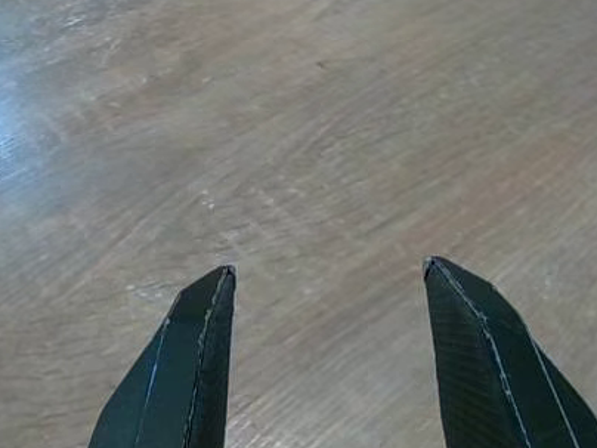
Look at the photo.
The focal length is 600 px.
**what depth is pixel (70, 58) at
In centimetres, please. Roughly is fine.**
35 centimetres.

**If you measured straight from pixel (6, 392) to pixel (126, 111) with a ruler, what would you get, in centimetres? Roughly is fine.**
Around 16 centimetres.

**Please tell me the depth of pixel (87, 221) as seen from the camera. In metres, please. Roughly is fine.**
Maybe 0.25 metres.

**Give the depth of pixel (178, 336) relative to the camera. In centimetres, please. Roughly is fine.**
Around 8 centimetres.

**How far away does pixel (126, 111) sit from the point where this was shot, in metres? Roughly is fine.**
The camera is 0.31 metres from pixel (126, 111).

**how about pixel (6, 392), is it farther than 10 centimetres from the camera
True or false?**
true

